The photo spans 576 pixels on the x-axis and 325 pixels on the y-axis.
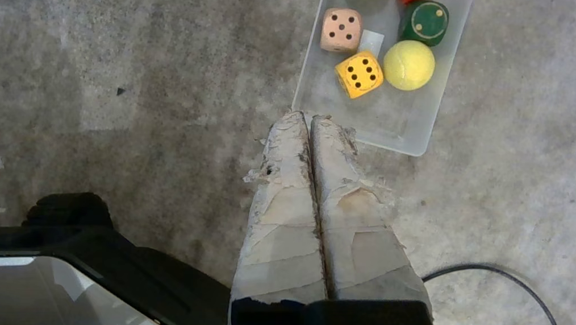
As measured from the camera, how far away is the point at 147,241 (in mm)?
587

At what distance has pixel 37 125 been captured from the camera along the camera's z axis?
0.560m

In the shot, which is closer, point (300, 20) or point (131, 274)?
point (131, 274)

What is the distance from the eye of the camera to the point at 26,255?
0.325 m

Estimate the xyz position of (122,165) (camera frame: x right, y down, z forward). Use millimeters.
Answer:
(-263, 6, 568)

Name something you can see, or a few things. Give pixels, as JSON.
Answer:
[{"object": "black cable", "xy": [498, 271]}, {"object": "clear box", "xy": [394, 123]}]

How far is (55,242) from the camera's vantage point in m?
0.346

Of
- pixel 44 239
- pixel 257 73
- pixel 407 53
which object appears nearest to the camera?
pixel 44 239

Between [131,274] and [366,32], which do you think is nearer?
[131,274]

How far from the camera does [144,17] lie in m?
0.526

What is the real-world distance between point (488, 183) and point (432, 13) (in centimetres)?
26.8

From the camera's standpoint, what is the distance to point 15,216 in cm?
58.7

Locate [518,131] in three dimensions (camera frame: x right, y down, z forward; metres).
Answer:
(0.340, -0.045, 0.544)

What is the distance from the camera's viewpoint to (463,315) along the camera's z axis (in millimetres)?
598

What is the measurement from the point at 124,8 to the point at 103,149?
0.218m

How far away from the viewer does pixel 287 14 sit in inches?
20.50

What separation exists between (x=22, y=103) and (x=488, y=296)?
80.0cm

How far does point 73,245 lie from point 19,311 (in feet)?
0.253
